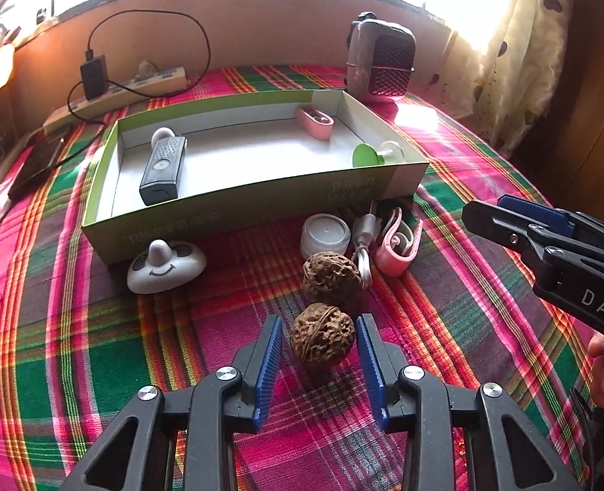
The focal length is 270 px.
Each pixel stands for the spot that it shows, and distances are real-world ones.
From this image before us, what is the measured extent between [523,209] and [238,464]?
0.703 ft

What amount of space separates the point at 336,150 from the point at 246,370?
0.21m

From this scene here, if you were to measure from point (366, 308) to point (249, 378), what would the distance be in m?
0.08

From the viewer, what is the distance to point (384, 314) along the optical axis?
139 millimetres

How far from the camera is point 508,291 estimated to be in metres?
0.16

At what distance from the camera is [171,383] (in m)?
0.10

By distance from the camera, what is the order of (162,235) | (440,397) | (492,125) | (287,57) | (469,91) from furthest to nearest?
1. (492,125)
2. (469,91)
3. (287,57)
4. (162,235)
5. (440,397)

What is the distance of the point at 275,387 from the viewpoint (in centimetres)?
10.9

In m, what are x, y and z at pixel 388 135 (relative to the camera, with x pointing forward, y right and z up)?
(0.219, 0.077, 0.100)

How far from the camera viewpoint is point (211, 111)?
226mm

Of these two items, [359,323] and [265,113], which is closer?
[359,323]

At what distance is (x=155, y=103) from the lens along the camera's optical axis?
298mm

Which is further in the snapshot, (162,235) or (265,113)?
(265,113)

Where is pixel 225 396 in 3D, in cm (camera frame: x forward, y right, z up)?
(6.9, -2.3, -4.5)

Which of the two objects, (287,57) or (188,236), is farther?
(287,57)

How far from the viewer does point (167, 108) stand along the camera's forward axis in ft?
0.67

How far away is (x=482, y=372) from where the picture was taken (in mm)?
117

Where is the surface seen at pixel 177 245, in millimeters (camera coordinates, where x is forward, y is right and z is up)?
(132, -67, 1)

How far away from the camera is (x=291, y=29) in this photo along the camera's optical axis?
1.351ft

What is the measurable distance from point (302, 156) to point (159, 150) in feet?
0.39

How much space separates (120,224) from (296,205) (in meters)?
0.10

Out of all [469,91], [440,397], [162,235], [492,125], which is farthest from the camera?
[492,125]

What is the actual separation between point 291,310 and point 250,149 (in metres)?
0.15
